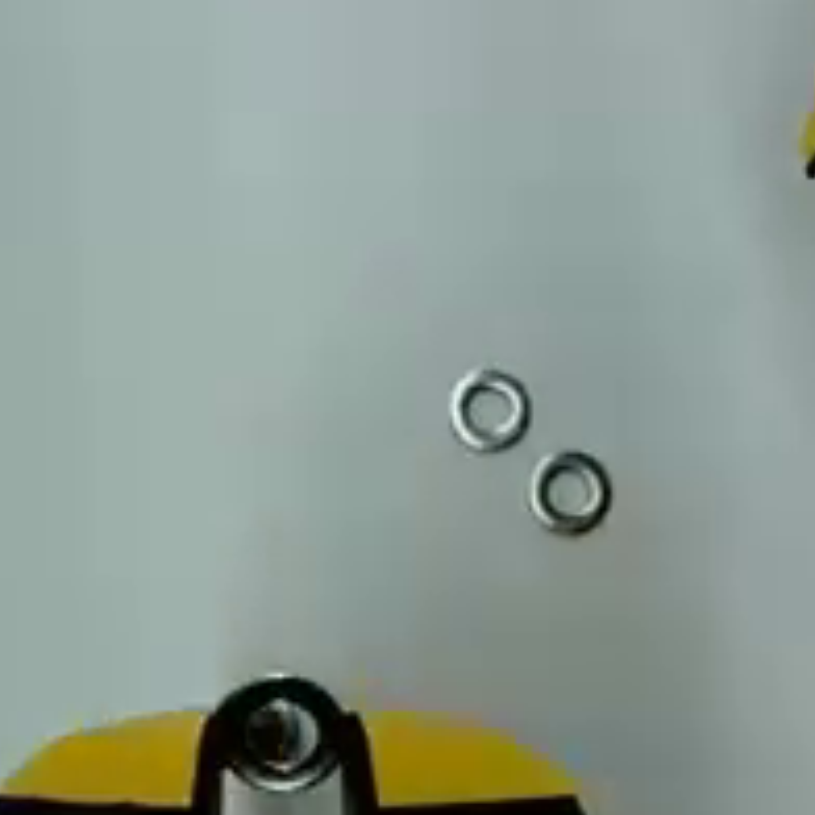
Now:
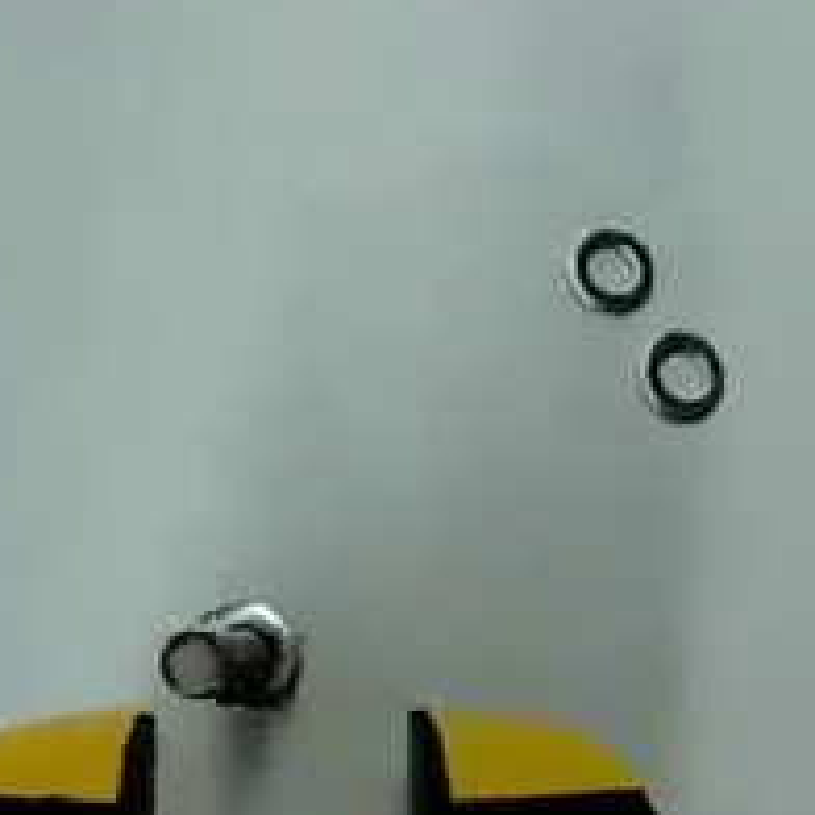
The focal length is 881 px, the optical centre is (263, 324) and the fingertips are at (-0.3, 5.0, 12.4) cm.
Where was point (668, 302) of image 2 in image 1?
[547, 429]
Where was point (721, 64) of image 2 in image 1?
[572, 171]
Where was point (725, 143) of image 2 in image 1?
[584, 254]
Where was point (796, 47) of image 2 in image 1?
[641, 132]
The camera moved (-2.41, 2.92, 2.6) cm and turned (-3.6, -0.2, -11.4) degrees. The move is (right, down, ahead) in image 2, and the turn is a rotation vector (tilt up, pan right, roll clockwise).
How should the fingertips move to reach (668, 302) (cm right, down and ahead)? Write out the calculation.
Match in image 1: (547, 429)
Lens distortion: too large to triangulate
Depth by eye ≈ 17.9 cm
Right of the camera ≈ 8.9 cm
Down from the camera ≈ -0.5 cm
Offset = (right, down, depth) − fingertips = (8.9, -0.5, 17.9) − (-0.3, 5.0, 12.4) = (9.2, -5.5, 5.5) cm
If I closed now, would that point be between the fingertips? no
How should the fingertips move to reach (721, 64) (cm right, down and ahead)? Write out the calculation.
Match in image 1: (572, 171)
Lens distortion: too large to triangulate
Depth by eye ≈ 19.9 cm
Right of the camera ≈ 11.9 cm
Down from the camera ≈ -6.7 cm
Offset = (right, down, depth) − fingertips = (11.9, -6.7, 19.9) − (-0.3, 5.0, 12.4) = (12.2, -11.7, 7.5) cm
If I closed now, would that point be between the fingertips? no
